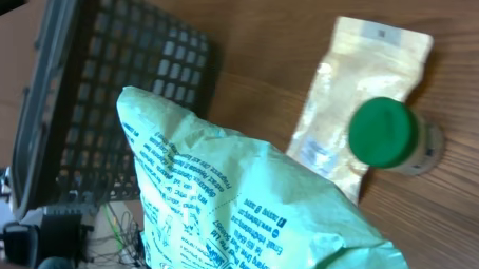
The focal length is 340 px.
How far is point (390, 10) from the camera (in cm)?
42.5
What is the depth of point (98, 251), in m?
3.45
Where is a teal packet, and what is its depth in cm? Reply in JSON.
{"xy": [255, 226], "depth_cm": 7.9}
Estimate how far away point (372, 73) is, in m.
0.40
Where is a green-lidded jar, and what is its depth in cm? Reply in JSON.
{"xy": [396, 141], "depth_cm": 30.3}
